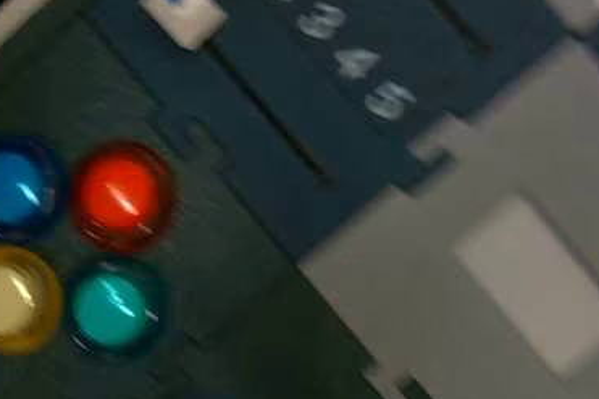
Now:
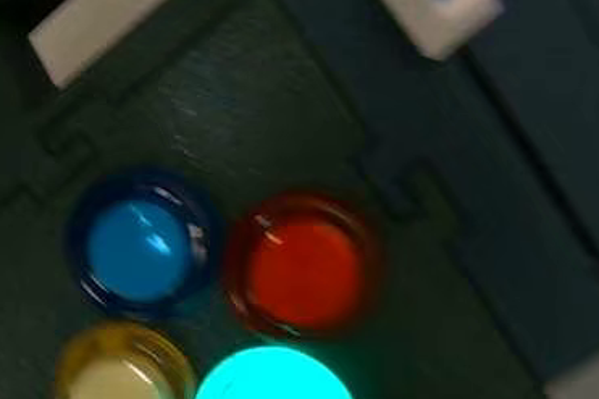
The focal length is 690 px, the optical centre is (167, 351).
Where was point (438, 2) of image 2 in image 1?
[180, 11]
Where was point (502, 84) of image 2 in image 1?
[237, 64]
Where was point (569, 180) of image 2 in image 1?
[288, 121]
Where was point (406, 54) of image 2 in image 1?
[171, 48]
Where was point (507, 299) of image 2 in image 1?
[262, 205]
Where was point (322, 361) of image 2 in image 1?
[142, 262]
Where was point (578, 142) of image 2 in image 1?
[290, 97]
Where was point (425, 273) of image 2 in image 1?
[205, 192]
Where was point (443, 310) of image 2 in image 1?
[221, 217]
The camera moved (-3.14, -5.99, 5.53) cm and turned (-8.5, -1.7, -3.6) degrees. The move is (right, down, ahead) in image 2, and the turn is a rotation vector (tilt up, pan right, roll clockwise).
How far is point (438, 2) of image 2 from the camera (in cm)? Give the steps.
Match in image 1: (180, 11)
Lens distortion: small
Corrected for the turn = (180, 11) rotated by (8.5, 1.7, 3.6) degrees = (229, -126)
Disparity in x = 229 - 438 = -209 px
Pixels from centre = 229 - 167 = 62 px
Depth = (focal length * move right - pixels from centre * move ahead) / disparity = (690 * (-3.14) - 62 * 5.53) / (-209) = (-2166.6 - 342.86) / (-209) = -2509.46 / (-209) = 12.0 cm
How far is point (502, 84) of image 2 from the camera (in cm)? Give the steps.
Match in image 1: (237, 64)
Lens distortion: small
Corrected for the turn = (237, 64) rotated by (8.5, 1.7, 3.6) degrees = (287, -60)
Disparity in x = 287 - 502 = -215 px
Pixels from centre = 287 - 167 = 120 px
Depth = (focal length * move right - pixels from centre * move ahead) / disparity = (690 * (-3.14) - 120 * 5.53) / (-215) = (-2166.6 - 663.6) / (-215) = -2830.2 / (-215) = 13.2 cm
